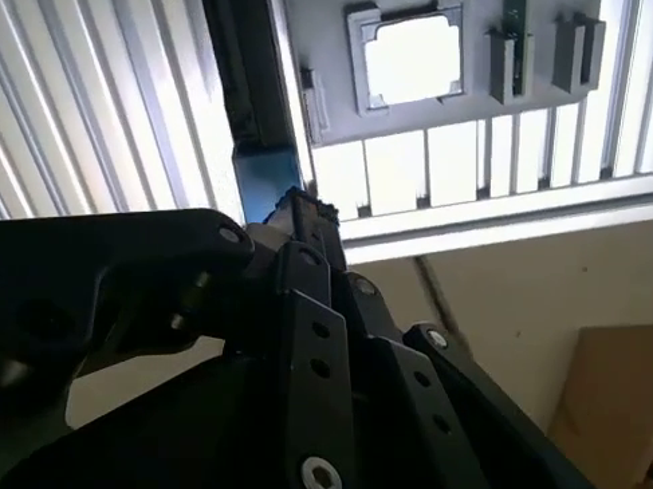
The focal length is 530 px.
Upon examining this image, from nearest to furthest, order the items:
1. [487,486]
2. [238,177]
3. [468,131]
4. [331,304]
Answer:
[487,486], [331,304], [238,177], [468,131]

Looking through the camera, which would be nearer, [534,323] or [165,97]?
[165,97]

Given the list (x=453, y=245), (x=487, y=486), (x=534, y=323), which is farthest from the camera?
(x=534, y=323)

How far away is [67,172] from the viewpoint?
336 mm

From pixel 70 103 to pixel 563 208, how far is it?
1.079 ft

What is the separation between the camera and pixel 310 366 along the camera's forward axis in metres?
0.084

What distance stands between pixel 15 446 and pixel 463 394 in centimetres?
7.8

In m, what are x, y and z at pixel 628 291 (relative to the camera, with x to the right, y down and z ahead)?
(0.669, 0.104, 1.230)

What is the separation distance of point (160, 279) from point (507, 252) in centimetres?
112.9

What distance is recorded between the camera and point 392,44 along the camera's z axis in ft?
0.952

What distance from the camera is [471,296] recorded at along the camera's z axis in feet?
3.953

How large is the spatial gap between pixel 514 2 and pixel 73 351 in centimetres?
29.3

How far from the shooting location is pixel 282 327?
0.091m

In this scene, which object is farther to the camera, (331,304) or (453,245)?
(453,245)

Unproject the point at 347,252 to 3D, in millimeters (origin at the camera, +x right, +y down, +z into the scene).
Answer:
(14, 6, 378)

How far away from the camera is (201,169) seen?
0.341 meters

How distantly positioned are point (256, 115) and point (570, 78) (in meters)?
0.209

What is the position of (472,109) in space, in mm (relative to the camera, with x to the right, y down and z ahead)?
(86, -80, 319)

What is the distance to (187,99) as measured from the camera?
31.5 centimetres

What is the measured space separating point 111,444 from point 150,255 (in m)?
0.037

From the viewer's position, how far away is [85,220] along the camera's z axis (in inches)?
3.57

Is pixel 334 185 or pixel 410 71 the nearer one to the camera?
pixel 410 71

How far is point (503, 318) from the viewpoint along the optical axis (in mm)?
1249
